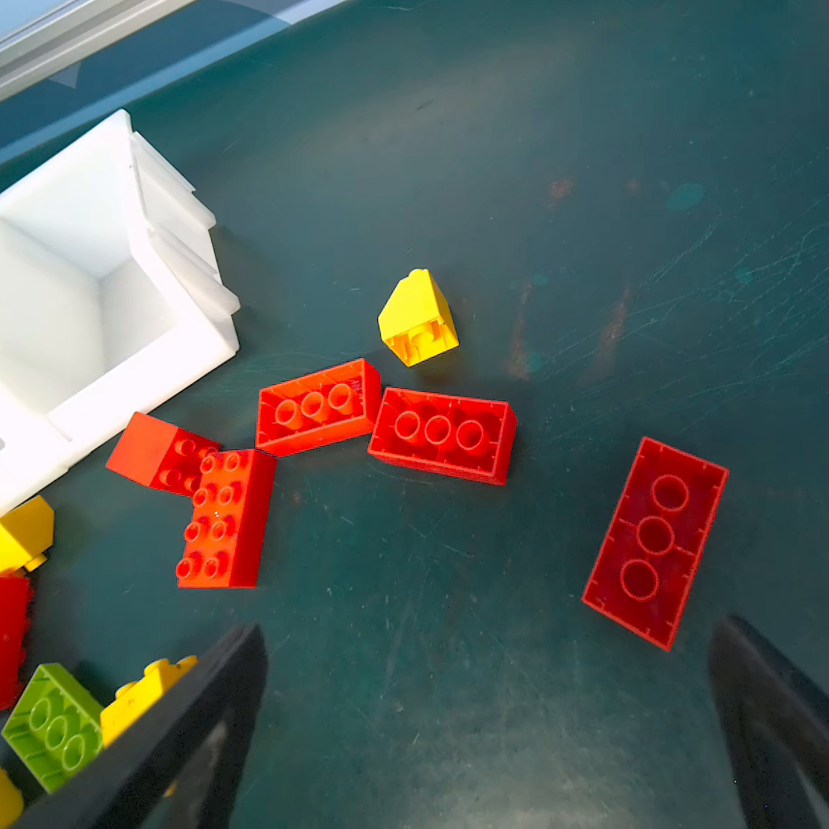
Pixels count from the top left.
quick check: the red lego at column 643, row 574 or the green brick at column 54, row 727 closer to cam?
The red lego is the nearer one.

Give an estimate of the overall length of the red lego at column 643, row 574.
About 64 mm, I think.

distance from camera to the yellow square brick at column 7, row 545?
Looks like 272 mm.

